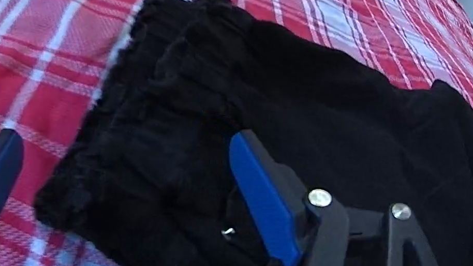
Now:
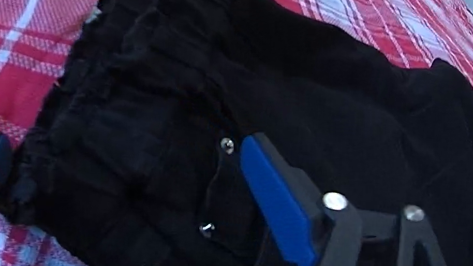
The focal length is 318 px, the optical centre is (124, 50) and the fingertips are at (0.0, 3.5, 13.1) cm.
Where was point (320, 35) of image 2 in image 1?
[327, 60]
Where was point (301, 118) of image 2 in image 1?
[309, 138]
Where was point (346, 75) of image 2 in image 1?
[351, 98]
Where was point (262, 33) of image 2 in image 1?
[276, 60]
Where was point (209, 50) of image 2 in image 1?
[229, 76]
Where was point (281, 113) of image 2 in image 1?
[291, 133]
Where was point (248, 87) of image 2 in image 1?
[263, 109]
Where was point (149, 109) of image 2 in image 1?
[178, 128]
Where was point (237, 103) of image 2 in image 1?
[254, 124]
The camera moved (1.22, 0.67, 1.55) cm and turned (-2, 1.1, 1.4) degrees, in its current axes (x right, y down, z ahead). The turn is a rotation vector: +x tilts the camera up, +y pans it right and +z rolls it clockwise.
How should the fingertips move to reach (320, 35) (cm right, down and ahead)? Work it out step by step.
Match in image 1: (327, 60)
Lens distortion: too large to triangulate
Depth by eye ≈ 17.5 cm
Right of the camera ≈ 12.5 cm
Down from the camera ≈ -1.0 cm
Offset = (right, down, depth) - fingertips = (12.5, -1.0, 17.5) - (0.0, 3.5, 13.1) = (12.5, -4.5, 4.4) cm
Between the fingers? no
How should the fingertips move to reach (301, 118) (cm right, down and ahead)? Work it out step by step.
Match in image 1: (309, 138)
Lens distortion: too large to triangulate
Depth by eye ≈ 14.1 cm
Right of the camera ≈ 9.0 cm
Down from the camera ≈ 3.5 cm
Offset = (right, down, depth) - fingertips = (9.0, 3.5, 14.1) - (0.0, 3.5, 13.1) = (9.0, 0.0, 1.0) cm
Between the fingers? no
